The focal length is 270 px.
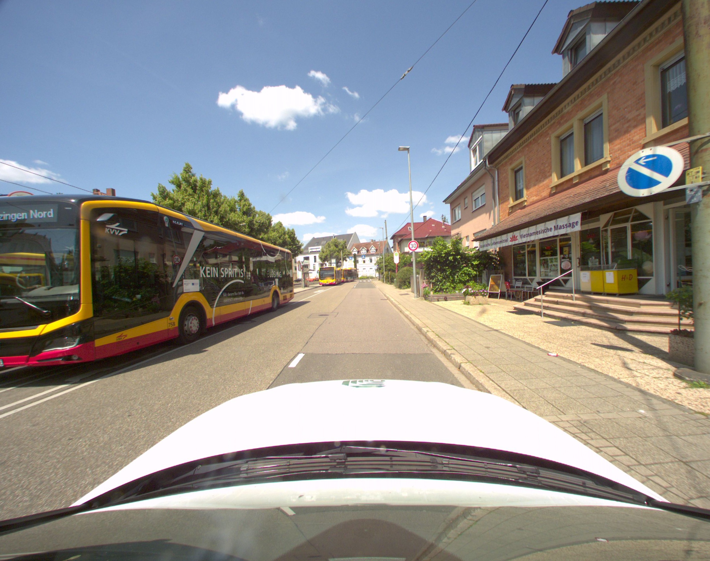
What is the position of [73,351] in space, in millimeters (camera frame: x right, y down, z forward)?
(-4406, 1099, 4087)

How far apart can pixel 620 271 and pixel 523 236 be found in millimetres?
3363

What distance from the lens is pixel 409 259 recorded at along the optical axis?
41.5 m

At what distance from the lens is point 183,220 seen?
658 centimetres

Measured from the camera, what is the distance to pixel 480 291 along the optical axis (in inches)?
459

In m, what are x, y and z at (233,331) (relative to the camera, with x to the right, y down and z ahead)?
(-3.88, 1.59, 8.16)

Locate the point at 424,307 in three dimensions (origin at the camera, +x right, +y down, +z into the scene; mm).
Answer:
(2785, 1211, 11526)

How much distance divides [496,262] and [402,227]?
38807 mm

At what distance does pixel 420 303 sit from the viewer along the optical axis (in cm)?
1285

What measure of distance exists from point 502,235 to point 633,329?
6711mm

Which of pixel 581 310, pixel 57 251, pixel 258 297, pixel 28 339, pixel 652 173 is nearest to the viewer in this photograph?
pixel 652 173

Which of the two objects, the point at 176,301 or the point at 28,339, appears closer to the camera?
the point at 28,339

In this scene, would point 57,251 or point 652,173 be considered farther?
point 57,251

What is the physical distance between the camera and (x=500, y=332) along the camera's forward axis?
20.6ft

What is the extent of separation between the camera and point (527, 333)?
5993mm

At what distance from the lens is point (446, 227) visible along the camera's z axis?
48.1 meters

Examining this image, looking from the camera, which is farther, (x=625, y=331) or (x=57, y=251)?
(x=625, y=331)

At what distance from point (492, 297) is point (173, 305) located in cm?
1306

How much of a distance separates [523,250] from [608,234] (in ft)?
14.8

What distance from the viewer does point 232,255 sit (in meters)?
9.21

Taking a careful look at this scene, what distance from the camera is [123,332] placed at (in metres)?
4.77

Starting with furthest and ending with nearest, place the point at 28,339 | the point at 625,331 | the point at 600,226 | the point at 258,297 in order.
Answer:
the point at 258,297 → the point at 600,226 → the point at 625,331 → the point at 28,339

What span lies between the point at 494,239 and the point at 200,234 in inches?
463
